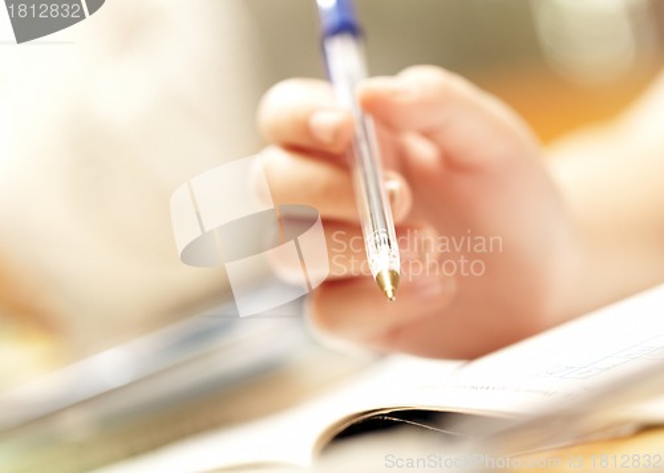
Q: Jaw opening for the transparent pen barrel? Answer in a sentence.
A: A gripper closing on the transparent pen barrel needs an opening of about 0.7 centimetres.
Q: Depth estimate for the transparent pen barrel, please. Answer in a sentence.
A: Looking through the camera, the transparent pen barrel is about 30.9 centimetres away.
